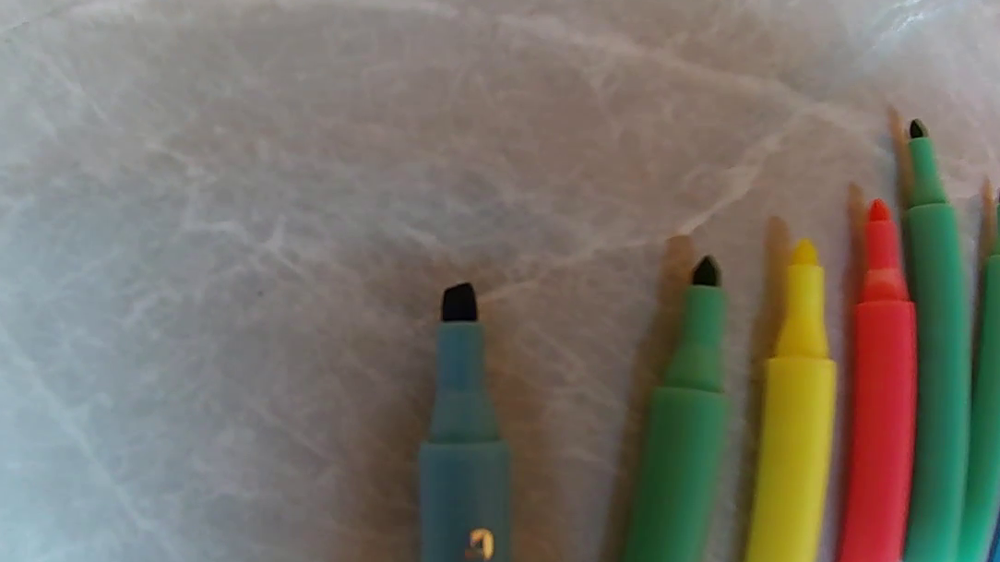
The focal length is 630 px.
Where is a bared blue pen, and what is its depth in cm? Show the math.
Location: (464, 444)
Endpoints: (421, 523), (509, 522)
Span in the image = √((509 − 421)² + (523 − 522)²) = 88 px
Real span ≈ 1.4 cm
Depth = focal length × real span / span in the image = 630 × 1.4 / 88 = 10.0 cm
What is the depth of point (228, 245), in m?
0.107
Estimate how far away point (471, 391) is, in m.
0.100
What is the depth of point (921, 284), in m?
0.121
